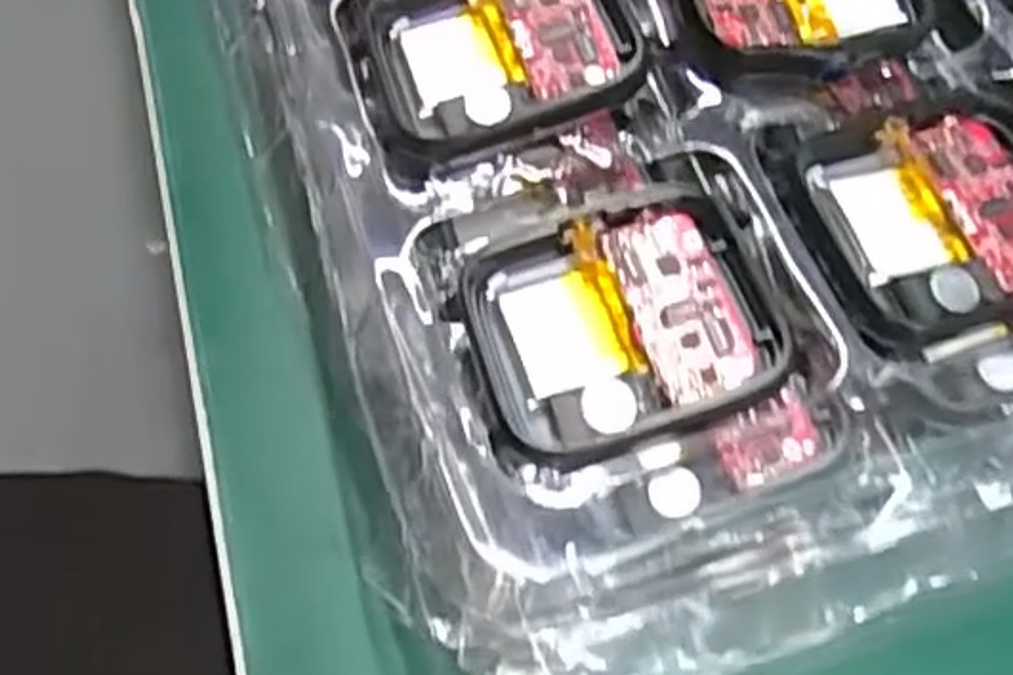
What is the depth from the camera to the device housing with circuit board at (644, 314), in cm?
16.9
